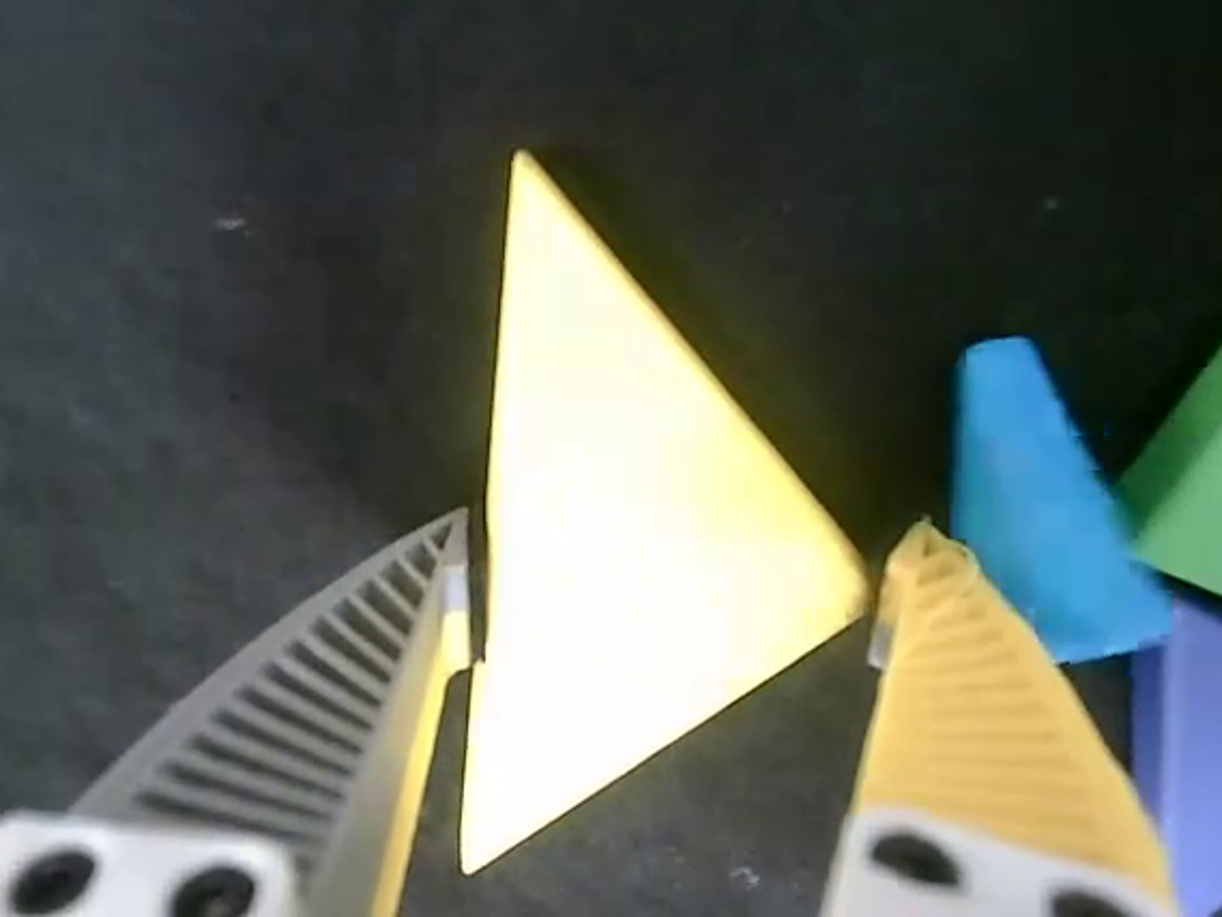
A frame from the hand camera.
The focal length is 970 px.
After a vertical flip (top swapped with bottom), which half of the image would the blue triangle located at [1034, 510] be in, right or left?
right

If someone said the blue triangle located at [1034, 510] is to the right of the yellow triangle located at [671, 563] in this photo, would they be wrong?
no

